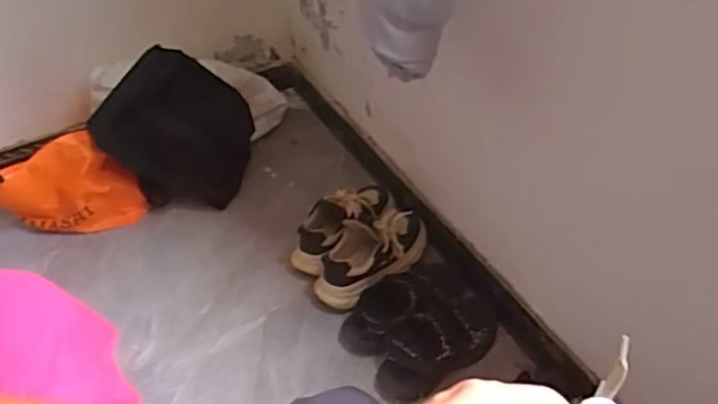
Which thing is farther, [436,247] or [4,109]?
[4,109]

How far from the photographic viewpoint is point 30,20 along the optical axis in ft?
6.505

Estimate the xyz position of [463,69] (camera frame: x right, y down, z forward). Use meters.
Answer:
(0.211, -0.269, 1.303)

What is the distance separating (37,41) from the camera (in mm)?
2031

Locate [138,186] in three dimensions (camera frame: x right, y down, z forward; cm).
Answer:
(-59.4, -4.2, 167.9)

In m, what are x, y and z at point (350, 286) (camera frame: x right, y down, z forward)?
(-0.020, 0.184, 1.360)

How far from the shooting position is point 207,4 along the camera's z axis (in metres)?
2.009

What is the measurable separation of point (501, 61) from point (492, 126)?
14.2 cm

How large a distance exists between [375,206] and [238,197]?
45.7 centimetres

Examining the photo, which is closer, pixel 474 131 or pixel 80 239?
pixel 474 131

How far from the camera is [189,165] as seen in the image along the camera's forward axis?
1681 millimetres

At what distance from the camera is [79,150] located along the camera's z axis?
1.589 metres

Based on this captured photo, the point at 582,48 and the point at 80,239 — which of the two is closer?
the point at 582,48

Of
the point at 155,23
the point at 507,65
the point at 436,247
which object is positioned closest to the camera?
the point at 507,65

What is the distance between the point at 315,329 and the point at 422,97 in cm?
57.1

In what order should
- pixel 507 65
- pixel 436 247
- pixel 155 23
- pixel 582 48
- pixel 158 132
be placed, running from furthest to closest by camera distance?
pixel 155 23
pixel 158 132
pixel 436 247
pixel 507 65
pixel 582 48

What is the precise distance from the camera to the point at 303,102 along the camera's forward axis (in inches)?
82.84

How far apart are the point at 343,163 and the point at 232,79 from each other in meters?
0.425

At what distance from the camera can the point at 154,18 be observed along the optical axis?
80.03 inches

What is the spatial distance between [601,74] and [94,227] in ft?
4.209

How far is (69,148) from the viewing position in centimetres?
157.7

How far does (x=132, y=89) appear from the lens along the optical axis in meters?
1.616

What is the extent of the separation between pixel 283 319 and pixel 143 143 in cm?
63.4
